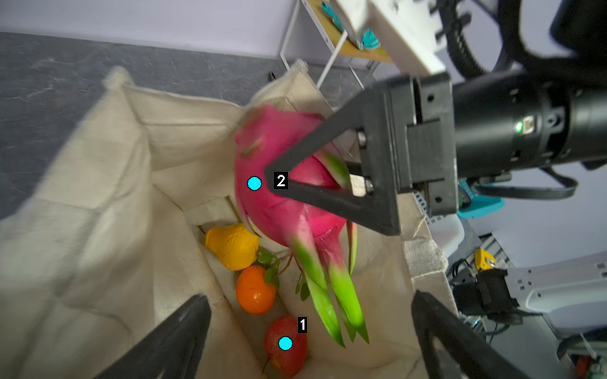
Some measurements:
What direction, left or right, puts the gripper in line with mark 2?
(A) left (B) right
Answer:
A
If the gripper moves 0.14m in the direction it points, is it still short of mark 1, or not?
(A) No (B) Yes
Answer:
A
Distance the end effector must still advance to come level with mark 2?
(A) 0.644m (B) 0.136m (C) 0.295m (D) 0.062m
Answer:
D
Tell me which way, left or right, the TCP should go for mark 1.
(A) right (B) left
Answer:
B
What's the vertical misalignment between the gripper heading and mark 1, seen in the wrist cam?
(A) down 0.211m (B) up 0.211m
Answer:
A
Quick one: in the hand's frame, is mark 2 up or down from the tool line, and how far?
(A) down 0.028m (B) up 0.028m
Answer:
B
